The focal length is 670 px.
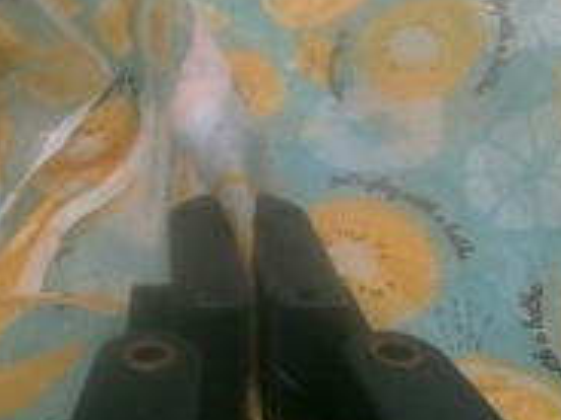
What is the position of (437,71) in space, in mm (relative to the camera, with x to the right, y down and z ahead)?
(54, -49, 246)

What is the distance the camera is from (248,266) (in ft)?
0.29

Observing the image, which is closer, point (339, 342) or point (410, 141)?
point (339, 342)

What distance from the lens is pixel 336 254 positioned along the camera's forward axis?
0.678 feet

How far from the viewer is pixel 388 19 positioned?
26.6 cm

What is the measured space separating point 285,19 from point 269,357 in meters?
0.22

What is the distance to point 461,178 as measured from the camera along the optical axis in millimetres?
221

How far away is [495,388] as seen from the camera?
0.18 metres

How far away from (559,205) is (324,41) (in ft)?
0.36

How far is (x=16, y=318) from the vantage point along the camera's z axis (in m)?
0.18

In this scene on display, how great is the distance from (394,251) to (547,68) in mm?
82

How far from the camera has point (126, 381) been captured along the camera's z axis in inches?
2.58

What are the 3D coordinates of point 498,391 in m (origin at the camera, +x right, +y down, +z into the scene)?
(0.054, 0.046, 0.178)

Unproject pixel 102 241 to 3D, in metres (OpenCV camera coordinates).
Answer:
(-0.053, 0.010, 0.192)

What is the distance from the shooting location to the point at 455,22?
254 mm

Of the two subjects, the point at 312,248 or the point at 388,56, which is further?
the point at 388,56

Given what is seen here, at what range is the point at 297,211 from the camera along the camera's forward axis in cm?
10.8

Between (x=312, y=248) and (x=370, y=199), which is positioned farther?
(x=370, y=199)

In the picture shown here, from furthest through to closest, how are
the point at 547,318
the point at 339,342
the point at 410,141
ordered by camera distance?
the point at 410,141, the point at 547,318, the point at 339,342

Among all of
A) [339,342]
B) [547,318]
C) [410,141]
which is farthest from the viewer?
[410,141]

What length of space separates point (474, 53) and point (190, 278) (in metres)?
0.19

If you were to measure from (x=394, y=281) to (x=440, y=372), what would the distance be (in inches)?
5.12

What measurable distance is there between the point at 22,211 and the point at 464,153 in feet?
0.47
